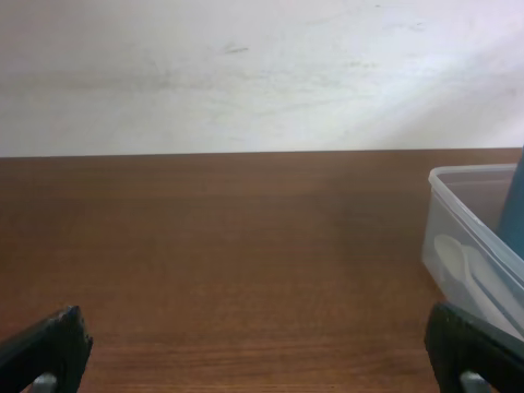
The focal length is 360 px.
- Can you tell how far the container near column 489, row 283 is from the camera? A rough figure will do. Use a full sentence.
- From the viewpoint of this photo, the container near column 489, row 283 is 258 mm away.
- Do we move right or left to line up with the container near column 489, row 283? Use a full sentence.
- The container near column 489, row 283 is positioned to the gripper's right.
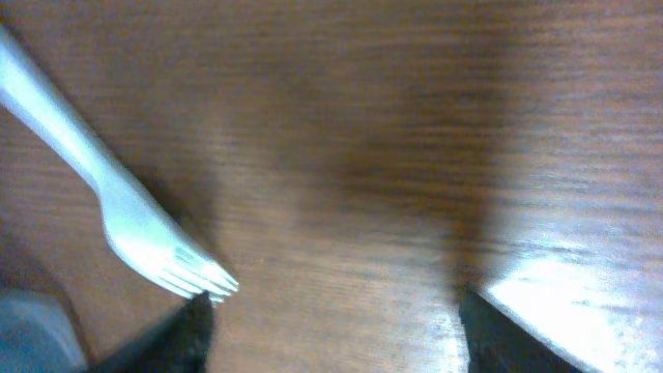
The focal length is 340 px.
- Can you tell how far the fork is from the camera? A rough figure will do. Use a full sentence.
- From the viewpoint of this photo, the fork is 113 mm away.
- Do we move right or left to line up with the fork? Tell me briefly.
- The fork is positioned to the gripper's left.
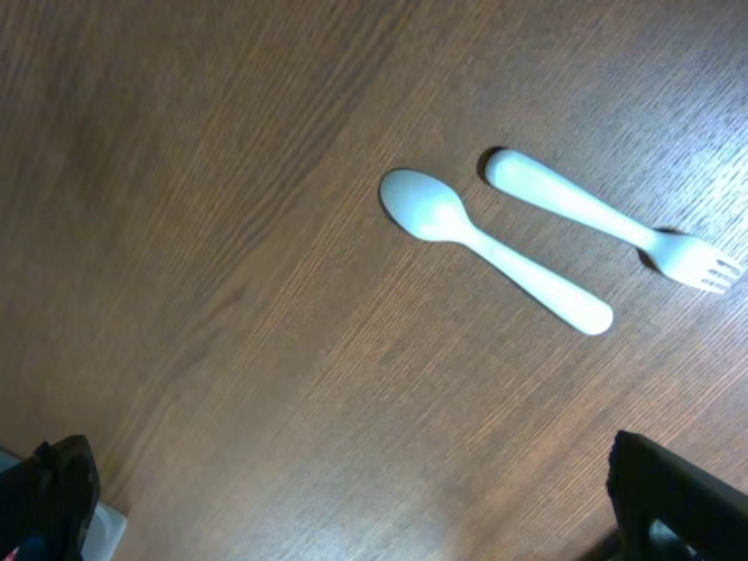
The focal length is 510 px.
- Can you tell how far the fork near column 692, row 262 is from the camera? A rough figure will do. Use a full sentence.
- From the viewpoint of this photo, the fork is 277 mm away.
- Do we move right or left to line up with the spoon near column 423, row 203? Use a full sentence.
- The spoon near column 423, row 203 is positioned to the gripper's right.
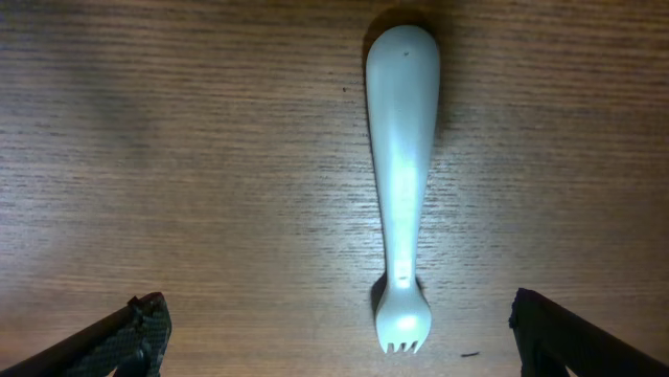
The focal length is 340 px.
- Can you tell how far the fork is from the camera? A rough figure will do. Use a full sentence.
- From the viewpoint of this photo, the fork is 95 mm away.
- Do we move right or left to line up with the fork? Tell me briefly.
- The fork is positioned to the gripper's right.
